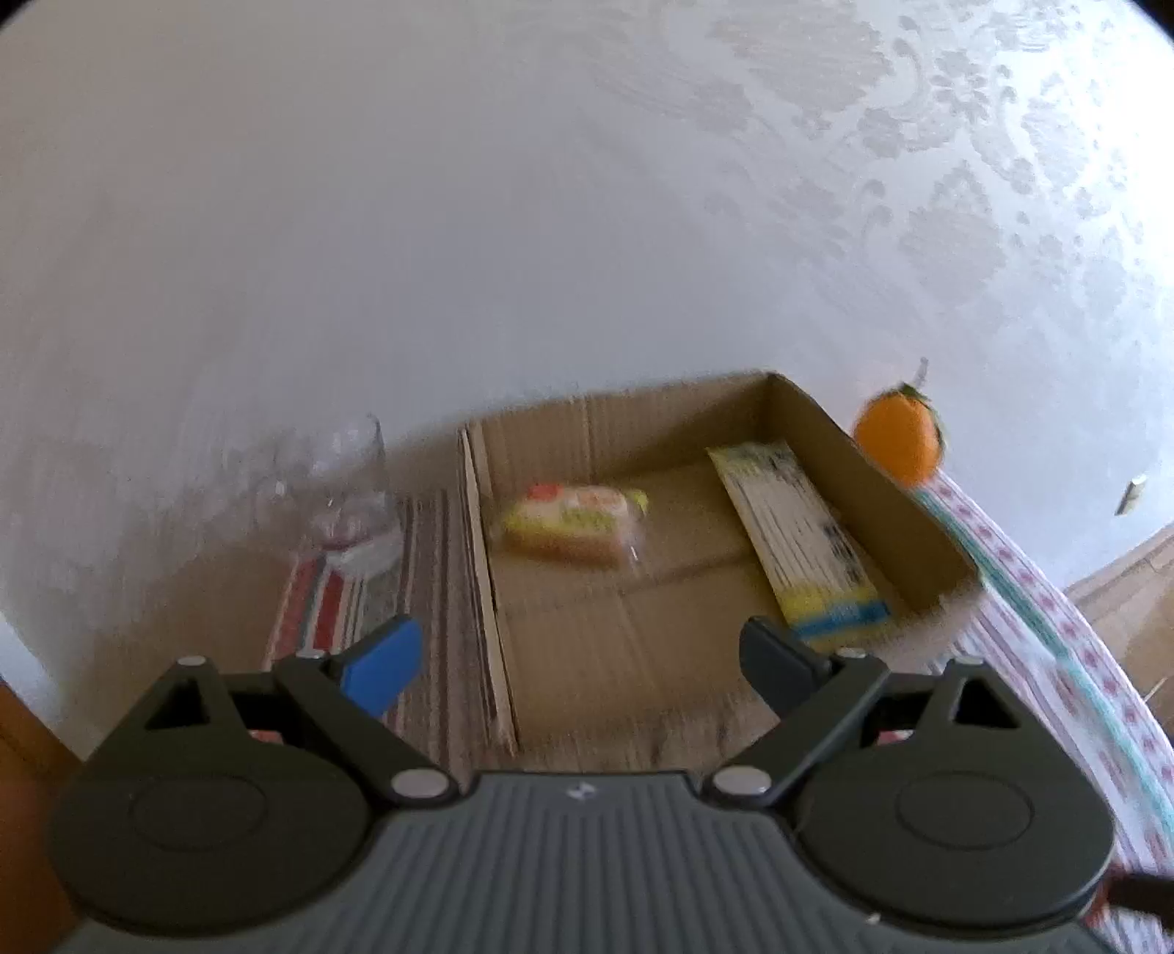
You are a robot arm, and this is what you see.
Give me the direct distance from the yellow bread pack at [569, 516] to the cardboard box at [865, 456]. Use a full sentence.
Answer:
From the yellow bread pack to the cardboard box it is 7.6 inches.
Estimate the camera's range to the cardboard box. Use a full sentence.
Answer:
The cardboard box is at a depth of 12.2 inches.
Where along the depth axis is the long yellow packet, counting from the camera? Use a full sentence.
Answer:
Looking through the camera, the long yellow packet is about 12.5 inches away.
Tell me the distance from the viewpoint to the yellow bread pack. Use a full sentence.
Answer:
The yellow bread pack has a depth from the camera of 13.6 inches.
